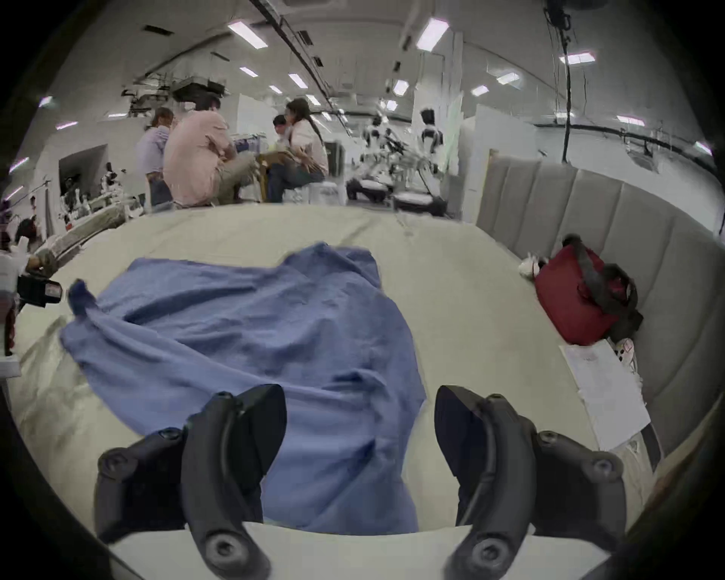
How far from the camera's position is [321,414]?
168mm

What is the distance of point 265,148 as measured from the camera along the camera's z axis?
143.0 cm

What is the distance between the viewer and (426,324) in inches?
11.85

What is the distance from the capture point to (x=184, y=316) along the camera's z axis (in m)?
0.246

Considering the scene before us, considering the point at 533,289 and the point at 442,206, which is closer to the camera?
the point at 533,289

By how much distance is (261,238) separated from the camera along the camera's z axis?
0.506 m

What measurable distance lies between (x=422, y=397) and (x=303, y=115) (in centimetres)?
223.2

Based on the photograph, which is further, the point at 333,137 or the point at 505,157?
the point at 333,137

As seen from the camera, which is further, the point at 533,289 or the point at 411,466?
the point at 533,289

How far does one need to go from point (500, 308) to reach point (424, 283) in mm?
158

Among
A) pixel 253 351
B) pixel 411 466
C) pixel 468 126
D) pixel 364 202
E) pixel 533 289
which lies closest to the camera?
pixel 411 466

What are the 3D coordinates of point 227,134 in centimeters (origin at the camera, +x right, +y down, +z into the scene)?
(-91.9, -105.7, 101.7)

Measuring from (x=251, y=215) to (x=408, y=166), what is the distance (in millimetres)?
3248

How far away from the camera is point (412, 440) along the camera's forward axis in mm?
165

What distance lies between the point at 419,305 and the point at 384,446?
224 mm

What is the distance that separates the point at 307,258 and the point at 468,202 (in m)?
2.898

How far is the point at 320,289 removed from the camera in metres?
0.323

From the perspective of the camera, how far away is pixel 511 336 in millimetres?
289

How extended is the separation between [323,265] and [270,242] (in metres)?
0.204

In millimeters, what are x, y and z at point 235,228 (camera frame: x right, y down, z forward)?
(-387, -188, 564)

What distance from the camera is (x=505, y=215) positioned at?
653 millimetres

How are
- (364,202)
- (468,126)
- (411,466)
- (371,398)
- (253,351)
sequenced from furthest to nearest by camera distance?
(364,202) → (468,126) → (253,351) → (371,398) → (411,466)

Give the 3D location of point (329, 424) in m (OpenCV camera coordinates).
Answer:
(-0.029, 0.116, 0.161)
